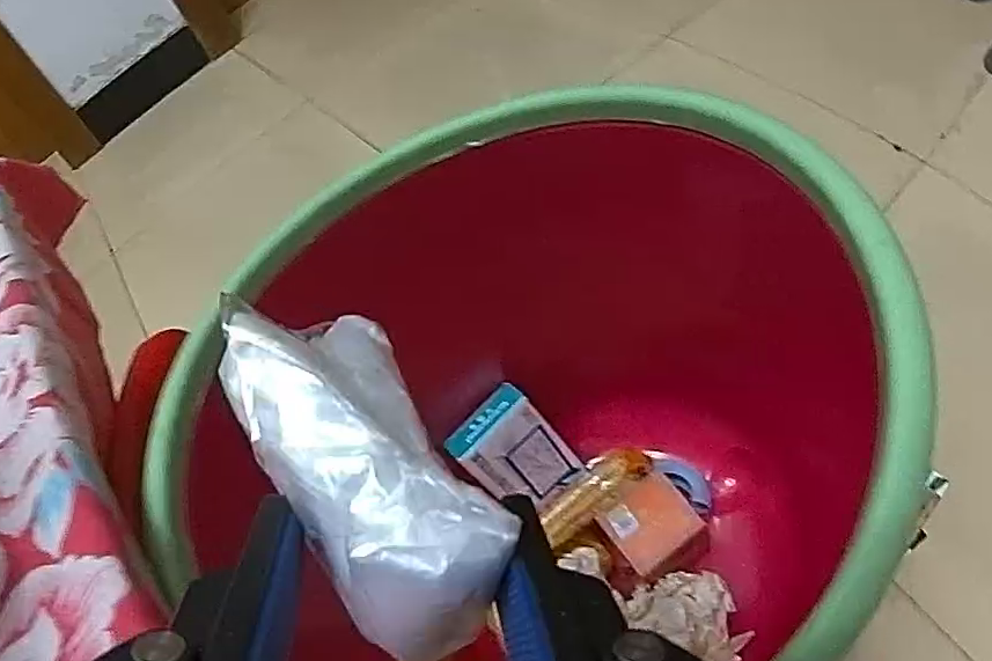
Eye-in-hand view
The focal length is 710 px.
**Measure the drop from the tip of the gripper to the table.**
22 mm

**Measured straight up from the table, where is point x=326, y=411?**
48 mm

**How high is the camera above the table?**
137 mm

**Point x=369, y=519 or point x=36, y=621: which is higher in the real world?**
point x=369, y=519

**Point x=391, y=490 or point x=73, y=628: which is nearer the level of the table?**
point x=73, y=628

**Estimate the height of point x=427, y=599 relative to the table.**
36 mm

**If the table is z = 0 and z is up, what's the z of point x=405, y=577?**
39 mm

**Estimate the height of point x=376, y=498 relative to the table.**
43 mm

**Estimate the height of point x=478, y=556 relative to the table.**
39 mm

